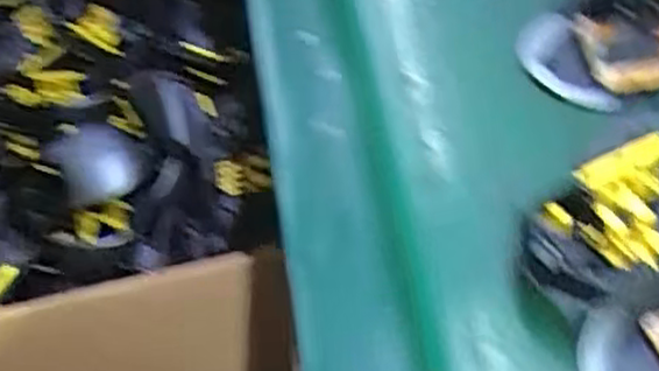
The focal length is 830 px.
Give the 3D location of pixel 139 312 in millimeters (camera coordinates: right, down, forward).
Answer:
(-113, 75, 503)

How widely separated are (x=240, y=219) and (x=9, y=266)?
0.147 meters

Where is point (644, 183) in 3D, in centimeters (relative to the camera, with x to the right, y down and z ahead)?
(13.5, -0.1, 35.1)

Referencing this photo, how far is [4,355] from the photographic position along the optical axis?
501mm

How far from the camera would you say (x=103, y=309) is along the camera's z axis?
0.504 meters

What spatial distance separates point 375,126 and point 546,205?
9.8 cm

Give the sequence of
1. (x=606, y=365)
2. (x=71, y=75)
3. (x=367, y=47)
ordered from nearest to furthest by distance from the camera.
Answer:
1. (x=606, y=365)
2. (x=367, y=47)
3. (x=71, y=75)

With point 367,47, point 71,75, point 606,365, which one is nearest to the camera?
point 606,365

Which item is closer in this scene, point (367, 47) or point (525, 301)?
point (525, 301)

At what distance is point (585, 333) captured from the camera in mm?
331

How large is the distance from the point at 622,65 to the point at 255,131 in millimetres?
254

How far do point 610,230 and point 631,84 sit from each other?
0.099 metres

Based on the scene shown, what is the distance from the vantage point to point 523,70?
418 millimetres

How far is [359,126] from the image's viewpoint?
408 millimetres

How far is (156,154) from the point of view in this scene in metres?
0.584

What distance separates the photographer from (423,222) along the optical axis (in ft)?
1.255

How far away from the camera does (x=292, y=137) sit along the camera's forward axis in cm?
40.2

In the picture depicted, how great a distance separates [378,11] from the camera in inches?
17.73

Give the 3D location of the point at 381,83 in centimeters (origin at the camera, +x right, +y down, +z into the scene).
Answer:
(2.7, -5.2, 42.2)

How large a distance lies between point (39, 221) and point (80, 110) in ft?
0.313

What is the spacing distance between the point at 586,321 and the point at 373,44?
185mm

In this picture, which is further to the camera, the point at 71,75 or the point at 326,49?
the point at 71,75

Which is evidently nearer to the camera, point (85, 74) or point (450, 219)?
point (450, 219)
